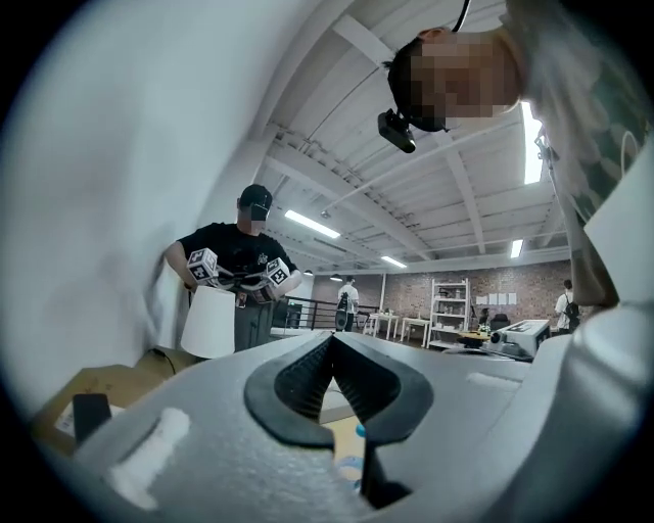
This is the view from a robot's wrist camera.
More than 1 meter between the camera and the spot at (395, 193)?
[A] Yes
[B] No
=> [A] Yes
Kindly provide the distance between the spot at (375, 291) and the spot at (419, 314).
[A] 1.68 meters
[B] 2.42 meters
=> [A] 1.68 meters
Let me know the depth of the spot at (205, 318).
[A] 1.05 meters
[B] 0.31 meters
[C] 0.17 meters
[D] 0.57 meters
=> [B] 0.31 meters
Looking at this photo, what's the depth of the spot at (375, 291)?
[A] 5.09 meters
[B] 3.36 meters
[C] 2.21 meters
=> [A] 5.09 meters
Is the spot at (419, 192) less than 3 meters away from where the picture was taken?
[A] No
[B] Yes
=> [B] Yes
camera to the spot at (286, 334) distance pls
[A] 3.06 meters
[B] 1.52 meters
=> [A] 3.06 meters
i need the depth for the spot at (390, 259)
[A] 2.81 meters
[B] 6.84 meters
[C] 1.80 meters
[D] 4.39 meters
=> [D] 4.39 meters
What's the spatial distance between the spot at (419, 192) and the spot at (286, 334)?
[A] 3.72 meters
[B] 5.46 meters
[C] 2.53 meters
[D] 8.03 meters
=> [A] 3.72 meters
